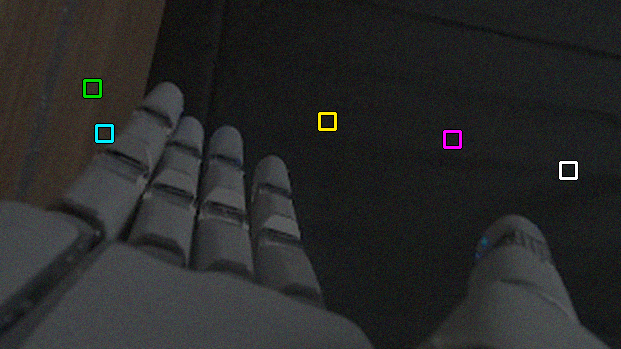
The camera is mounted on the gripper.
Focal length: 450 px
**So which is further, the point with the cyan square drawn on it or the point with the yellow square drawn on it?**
the point with the yellow square drawn on it

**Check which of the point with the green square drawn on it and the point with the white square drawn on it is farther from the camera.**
the point with the white square drawn on it

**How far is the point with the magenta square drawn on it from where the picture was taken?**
63.3 centimetres

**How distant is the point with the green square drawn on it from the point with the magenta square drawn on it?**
45.9 centimetres

